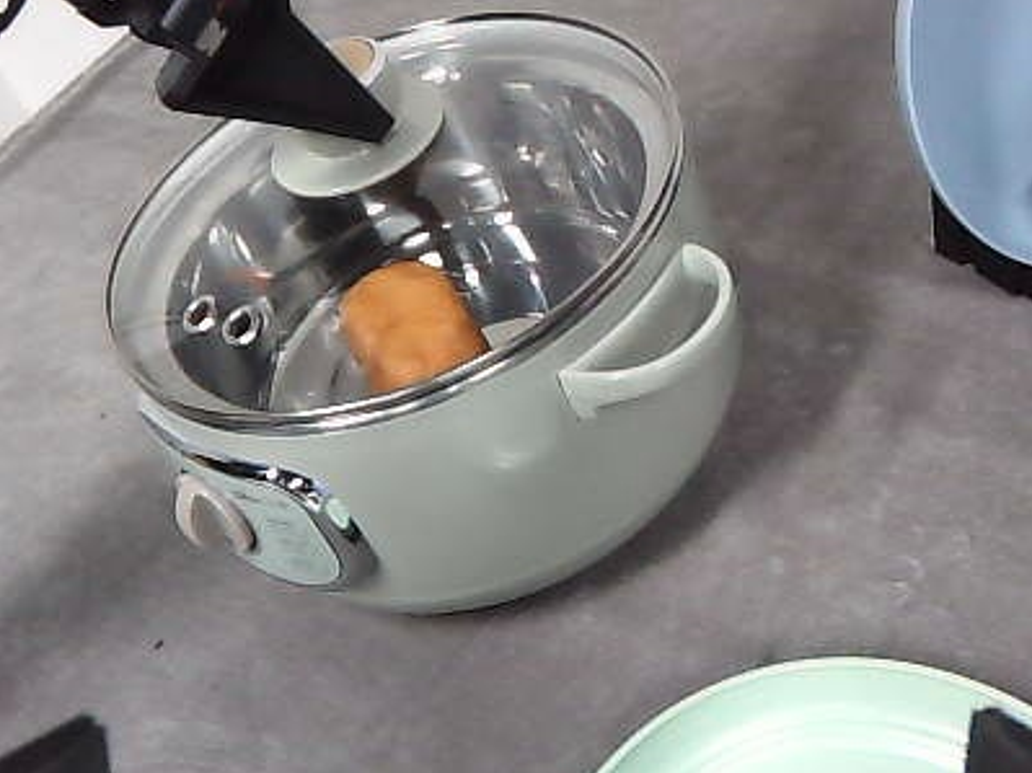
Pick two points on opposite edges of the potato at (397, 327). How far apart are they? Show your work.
Actual size ~ 5.1 cm
Edge pixels: (350, 351), (459, 296)
Size in pixels = sqrt((459 - 350)**2 + (351 - 296)**2) = 122 px
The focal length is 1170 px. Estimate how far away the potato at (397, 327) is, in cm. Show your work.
Depth = focal length * actual size / size in pixels = 1170 * 5.1 / 122 = 48.9 cm
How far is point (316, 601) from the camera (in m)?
0.53
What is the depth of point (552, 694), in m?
0.46
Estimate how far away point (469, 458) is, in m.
0.40
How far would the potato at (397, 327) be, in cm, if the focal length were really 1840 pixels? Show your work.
Depth = focal length * actual size / size in pixels = 1840 * 5.1 / 122 = 76.9 cm
